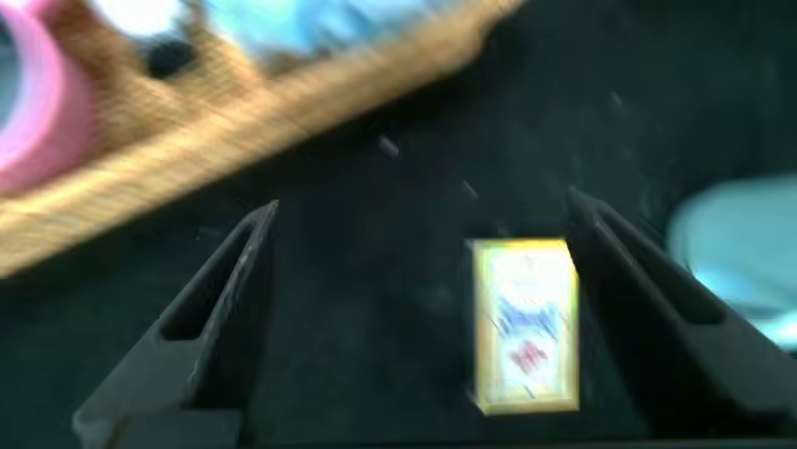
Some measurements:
Please tell me how long the box near x=526, y=326 is. Use a full sentence. End to end, the box near x=526, y=326 spans about 10.4 cm.
How far away does the box near x=526, y=326 sit from the point where this was shot? Use a full sentence. Relative to the camera, the box near x=526, y=326 sits at a depth of 23.8 cm.
For a two-finger grasp, how wide is the box near x=526, y=326? Use a full sentence. The estimated width of the box near x=526, y=326 is 6.5 cm.
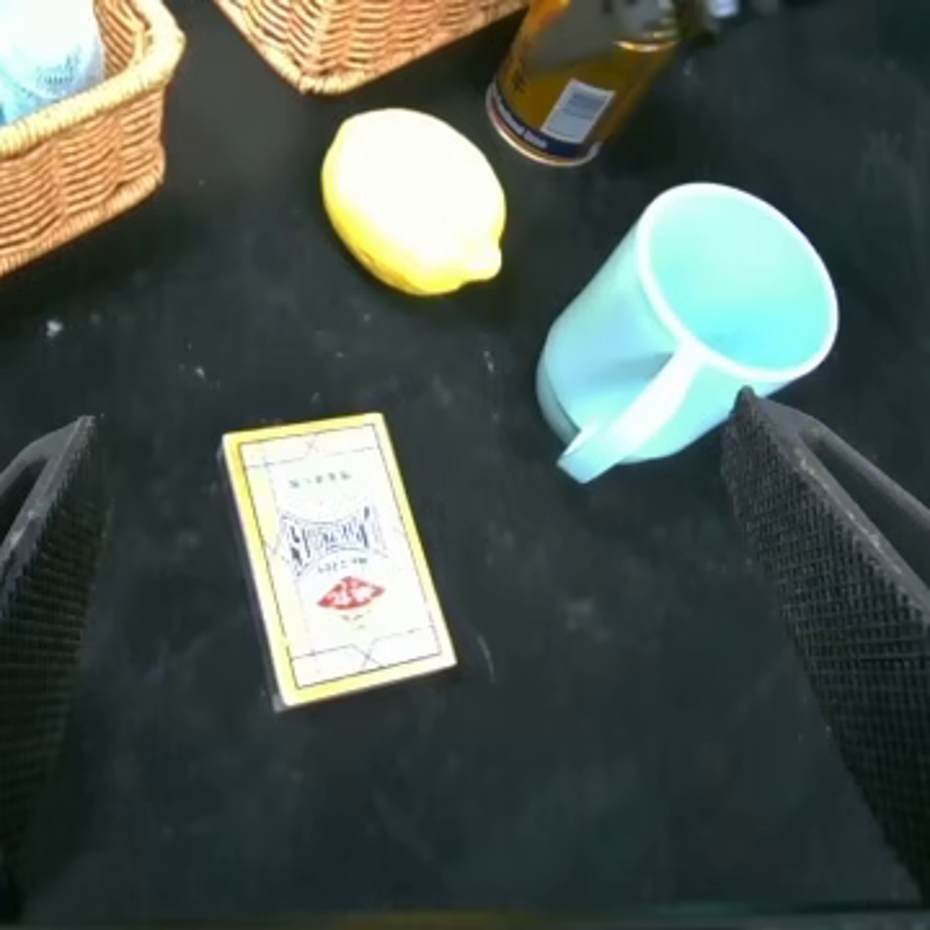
How far away does the can near x=574, y=96 sit from the point where this was shot? Use a full sentence. Relative to the camera, the can near x=574, y=96 sits at a depth of 38.7 cm.
